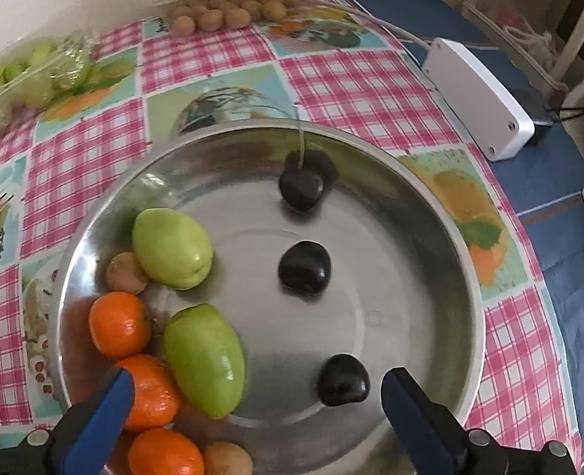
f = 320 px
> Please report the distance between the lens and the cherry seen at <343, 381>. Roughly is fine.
Roughly 5 in.
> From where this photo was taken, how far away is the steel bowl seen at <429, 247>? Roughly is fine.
Roughly 7 in.
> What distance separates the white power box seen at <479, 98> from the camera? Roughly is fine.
Roughly 8 in.
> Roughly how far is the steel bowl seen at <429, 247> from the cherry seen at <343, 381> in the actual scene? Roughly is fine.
Roughly 3 in.
